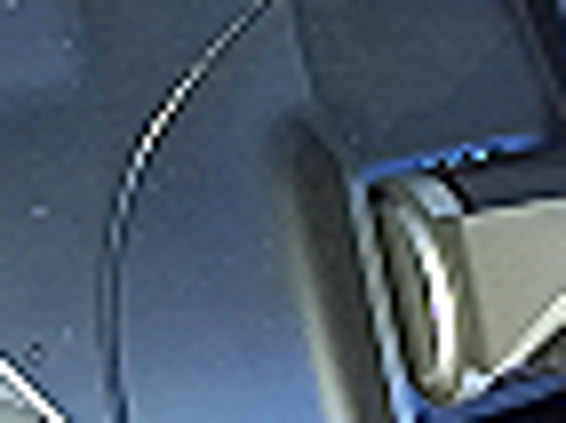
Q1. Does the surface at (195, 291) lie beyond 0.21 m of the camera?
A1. Yes

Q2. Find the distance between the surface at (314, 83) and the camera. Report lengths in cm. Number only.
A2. 46.5

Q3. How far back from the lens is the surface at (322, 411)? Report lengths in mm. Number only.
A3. 388

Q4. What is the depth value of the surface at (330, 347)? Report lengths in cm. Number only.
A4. 39.2

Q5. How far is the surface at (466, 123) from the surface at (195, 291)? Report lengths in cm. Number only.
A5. 21.8

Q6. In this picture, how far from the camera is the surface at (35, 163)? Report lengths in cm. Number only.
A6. 39.4

